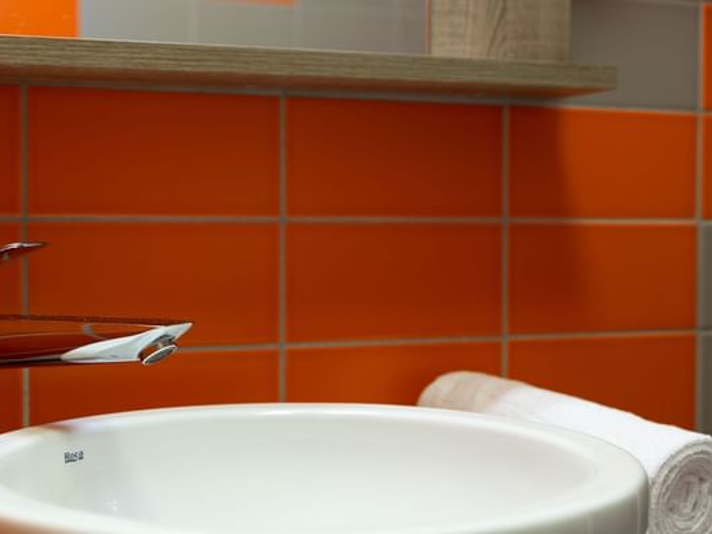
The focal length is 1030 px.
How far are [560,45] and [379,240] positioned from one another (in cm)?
28

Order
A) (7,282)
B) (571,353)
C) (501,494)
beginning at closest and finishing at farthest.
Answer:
(501,494), (7,282), (571,353)

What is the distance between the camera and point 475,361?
1.14 metres

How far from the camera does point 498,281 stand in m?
1.15

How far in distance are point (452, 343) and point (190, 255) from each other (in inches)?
11.9

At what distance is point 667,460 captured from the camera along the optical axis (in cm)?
79

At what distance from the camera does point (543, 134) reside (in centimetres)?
116

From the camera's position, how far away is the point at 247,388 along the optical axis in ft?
3.49

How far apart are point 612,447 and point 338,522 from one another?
23cm

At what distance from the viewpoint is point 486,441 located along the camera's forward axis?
31.8 inches

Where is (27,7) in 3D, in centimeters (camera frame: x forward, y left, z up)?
(95, 30, 24)

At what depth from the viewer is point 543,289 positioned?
3.81ft

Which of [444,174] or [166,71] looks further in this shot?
[444,174]

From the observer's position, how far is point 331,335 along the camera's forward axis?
109 cm

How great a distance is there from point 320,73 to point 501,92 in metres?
0.24

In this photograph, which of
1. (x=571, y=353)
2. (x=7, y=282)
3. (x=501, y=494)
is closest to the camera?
(x=501, y=494)

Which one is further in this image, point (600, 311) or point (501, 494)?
point (600, 311)

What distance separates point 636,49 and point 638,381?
15.2 inches

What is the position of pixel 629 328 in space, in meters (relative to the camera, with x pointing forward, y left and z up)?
(1.20, -0.32, -0.07)

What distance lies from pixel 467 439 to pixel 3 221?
0.49 m

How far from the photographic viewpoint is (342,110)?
1.08m

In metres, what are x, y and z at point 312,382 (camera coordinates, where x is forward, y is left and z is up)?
(1.09, 0.05, -0.12)
